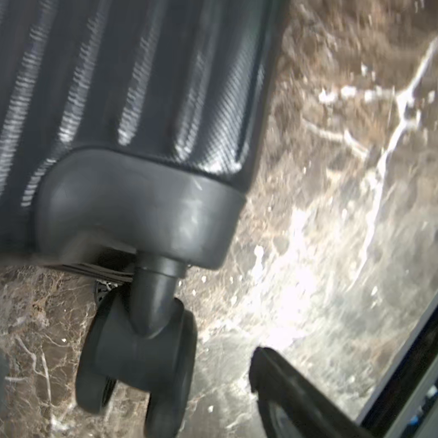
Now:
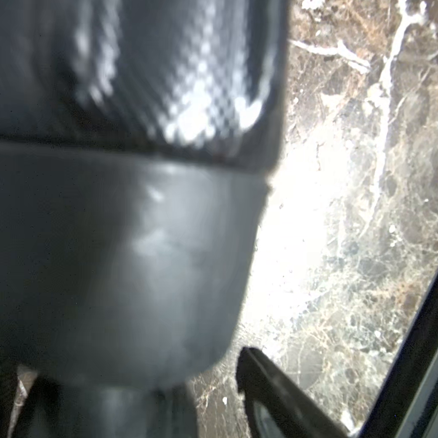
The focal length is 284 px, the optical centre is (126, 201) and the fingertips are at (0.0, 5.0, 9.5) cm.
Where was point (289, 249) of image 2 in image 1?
[284, 290]
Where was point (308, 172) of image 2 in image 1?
[307, 229]
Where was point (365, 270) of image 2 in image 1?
[348, 321]
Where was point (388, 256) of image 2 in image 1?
[369, 313]
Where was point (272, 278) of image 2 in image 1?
[266, 311]
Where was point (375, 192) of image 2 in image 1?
[362, 256]
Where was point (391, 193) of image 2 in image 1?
[376, 260]
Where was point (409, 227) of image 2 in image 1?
[390, 291]
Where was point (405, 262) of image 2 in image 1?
[384, 321]
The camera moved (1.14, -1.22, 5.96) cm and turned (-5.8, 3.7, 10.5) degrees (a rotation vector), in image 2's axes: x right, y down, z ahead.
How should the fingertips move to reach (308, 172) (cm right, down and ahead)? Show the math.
In image 1: (307, 229)
Lens distortion: small
Corrected for the turn = (307, 229) rotated by (5.8, -3.7, -10.5) degrees = (282, 169)
Parallax in x = 282 - 308 = -26 px
Pixels from centre = 282 - 126 = 156 px
Depth = (focal length * move right - pixels from centre * move ahead) / parallax = (284 * 1.14 - 156 * 5.96) / (-26) = (323.76 - 929.76) / (-26) = -606 / (-26) = 23.3 cm
Right of the camera = (x - centre x) * depth / focal length = (308 - 126) * 23.3 / 284 = 14.9 cm
Down from the camera = (y - centre y) * depth / focal length = (172 - 201) * 23.3 / 284 = -2.4 cm
Offset = (right, down, depth) - fingertips = (14.9, -2.4, 23.3) - (0.0, 5.0, 9.5) = (14.9, -7.4, 13.8) cm
Is that point where the fingertips would close? no
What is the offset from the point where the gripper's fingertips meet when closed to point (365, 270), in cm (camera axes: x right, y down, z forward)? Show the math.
In image 1: (348, 321)
Lens distortion: small
Corrected for the turn = (348, 321) rotated by (5.8, -3.7, -10.5) degrees = (328, 247)
Parallax in x = 328 - 365 = -37 px
Pixels from centre = 328 - 126 = 202 px
Depth = (focal length * move right - pixels from centre * move ahead) / parallax = (284 * 1.14 - 202 * 5.96) / (-37) = (323.76 - 1203.92) / (-37) = -880.16 / (-37) = 23.8 cm
Right of the camera: about 20.2 cm
Down from the camera: about 5.4 cm
Offset = (right, down, depth) - fingertips = (20.2, 5.4, 23.8) - (0.0, 5.0, 9.5) = (20.2, 0.4, 14.3) cm
Is that point where the fingertips would close? no
